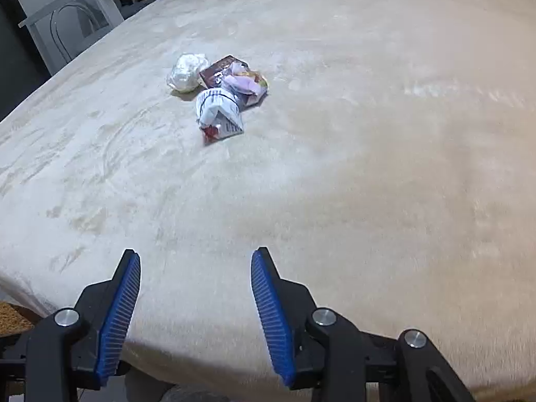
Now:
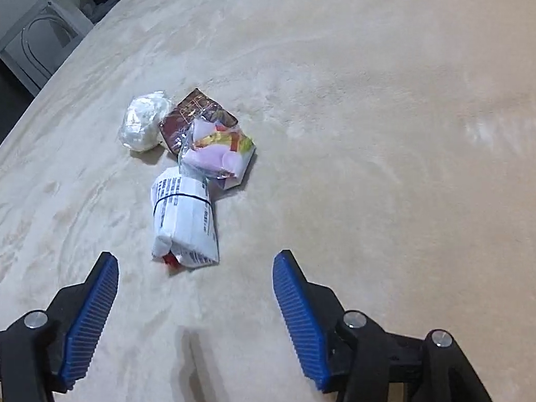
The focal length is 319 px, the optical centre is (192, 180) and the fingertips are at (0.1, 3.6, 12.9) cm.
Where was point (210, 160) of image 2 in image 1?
[241, 83]
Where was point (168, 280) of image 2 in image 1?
[204, 148]
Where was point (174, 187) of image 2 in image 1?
[217, 92]
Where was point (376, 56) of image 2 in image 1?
[355, 50]
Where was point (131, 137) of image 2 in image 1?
[178, 77]
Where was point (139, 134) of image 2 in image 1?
[185, 76]
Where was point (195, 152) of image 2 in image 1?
[232, 76]
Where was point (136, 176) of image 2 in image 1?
[175, 106]
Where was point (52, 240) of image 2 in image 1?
[97, 141]
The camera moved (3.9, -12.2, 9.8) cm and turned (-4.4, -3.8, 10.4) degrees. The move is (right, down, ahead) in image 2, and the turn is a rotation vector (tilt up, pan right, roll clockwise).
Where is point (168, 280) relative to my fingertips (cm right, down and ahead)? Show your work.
Same point in image 1: (204, 148)
Lens distortion: small
Without the rotation = (204, 148) rotated by (4.4, 3.8, -10.4) degrees = (217, 119)
Disparity in y = 119 − 280 = -161 px
Pixels from centre = 119 − 180 = -61 px
Depth = (focal length × move down − pixels from centre × move ahead) / disparity = (319 × (-12.2) − (-61) × 9.8) / (-161) = (-3891.8 − (-597.8)) / (-161) = -3294 / (-161) = 20.5 cm
Right of the camera ≈ -1.6 cm
Down from the camera ≈ 6.6 cm
Offset = (right, down, depth) − fingertips = (-1.6, 6.6, 20.5) − (0.1, 3.6, 12.9) = (-1.7, 3.0, 7.6) cm
Between the fingers? no
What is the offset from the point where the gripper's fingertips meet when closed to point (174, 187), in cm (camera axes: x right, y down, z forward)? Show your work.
Same point in image 1: (217, 92)
Lens distortion: small
Without the rotation = (217, 92) rotated by (4.4, 3.8, -10.4) degrees = (220, 59)
Disparity in y = 59 − 187 = -128 px
Pixels from centre = 59 − 180 = -121 px
Depth = (focal length × move down − pixels from centre × move ahead) / disparity = (319 × (-12.2) − (-121) × 9.8) / (-128) = (-3891.8 − (-1185.8)) / (-128) = -2706 / (-128) = 21.1 cm
Right of the camera = (x − centre x) × depth / focal length = (174 − 192) × 21.1 / 319 = -1.2 cm
Down from the camera = (y − centre y) × depth / focal length = (187 − 180) × 21.1 / 319 = 0.5 cm
Offset = (right, down, depth) − fingertips = (-1.2, 0.5, 21.1) − (0.1, 3.6, 12.9) = (-1.3, -3.1, 8.2) cm
Between the fingers? no
